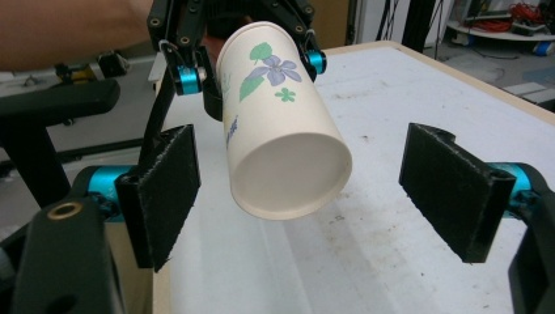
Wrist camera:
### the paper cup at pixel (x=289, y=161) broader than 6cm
no

